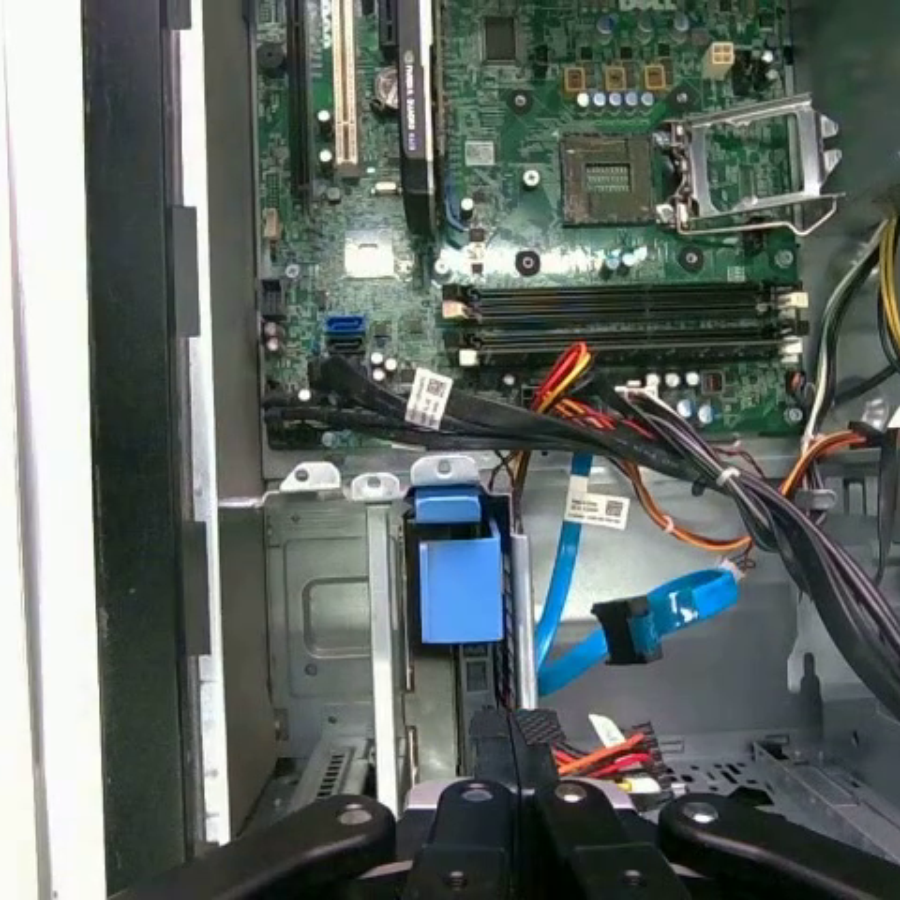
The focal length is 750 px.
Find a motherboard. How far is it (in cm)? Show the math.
Pixel: (477, 164)
Edge pixels: (261, 218), (782, 218)
Size in pixels = 782 − 261 = 521 px
Real size ≈ 23.3 cm
Distance = focal length × real size ÷ size in pixels = 750 × 23.3 ÷ 521 = 33.5 cm
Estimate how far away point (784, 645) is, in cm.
35.1
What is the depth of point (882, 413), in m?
0.35
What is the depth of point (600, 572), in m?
0.35
